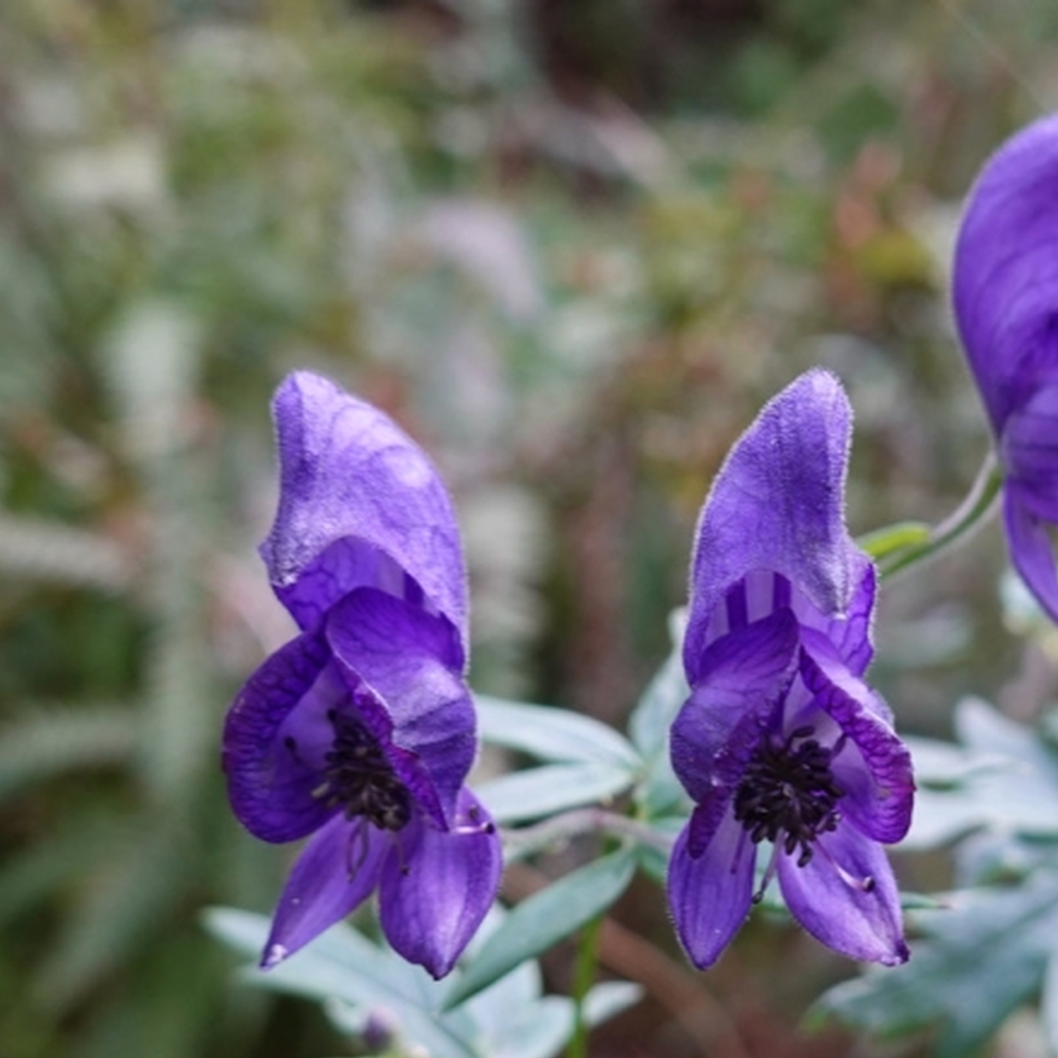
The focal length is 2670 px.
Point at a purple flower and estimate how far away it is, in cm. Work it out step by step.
Position in the image: (362, 692)
Opposite edges: (336, 386), (408, 960)
Span in the image = √((408 − 336)² + (960 − 386)²) = 578 px
True span ≈ 3.6 cm
Depth = focal length × true span ÷ span in the image = 2670 × 3.6 ÷ 578 = 16.6 cm
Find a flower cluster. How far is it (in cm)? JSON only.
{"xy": [755, 586], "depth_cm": 16.8}
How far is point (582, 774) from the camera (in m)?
0.18
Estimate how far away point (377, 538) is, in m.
0.17
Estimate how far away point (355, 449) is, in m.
0.17
